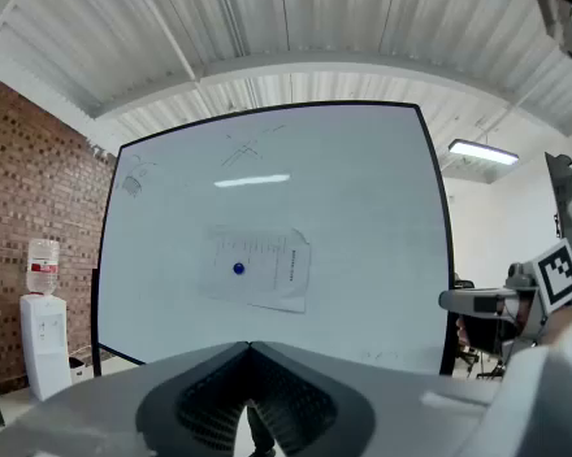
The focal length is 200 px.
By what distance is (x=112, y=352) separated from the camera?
41.8cm

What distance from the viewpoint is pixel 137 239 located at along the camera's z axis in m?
0.49

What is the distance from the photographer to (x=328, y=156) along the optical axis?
51.5 cm

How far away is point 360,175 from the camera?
1.640 ft

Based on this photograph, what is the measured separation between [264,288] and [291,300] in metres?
0.07

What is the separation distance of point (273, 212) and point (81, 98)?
233.1 cm

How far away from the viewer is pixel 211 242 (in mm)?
484

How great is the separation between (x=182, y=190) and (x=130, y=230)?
0.735 ft

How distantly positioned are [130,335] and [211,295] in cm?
32.3

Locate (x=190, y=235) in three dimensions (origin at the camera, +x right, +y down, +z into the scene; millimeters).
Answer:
(-258, 18, 488)

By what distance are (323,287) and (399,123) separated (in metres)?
0.50

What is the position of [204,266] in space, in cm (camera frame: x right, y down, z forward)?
(-20.8, 10.0, 47.1)

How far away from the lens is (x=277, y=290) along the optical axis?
17.77 inches

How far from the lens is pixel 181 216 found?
1.640 ft

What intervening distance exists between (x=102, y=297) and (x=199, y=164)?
0.57 m

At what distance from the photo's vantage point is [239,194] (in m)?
0.51

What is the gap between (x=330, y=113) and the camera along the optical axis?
539 millimetres

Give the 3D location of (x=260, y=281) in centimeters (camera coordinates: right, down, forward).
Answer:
(-5.8, 12.7, 45.8)
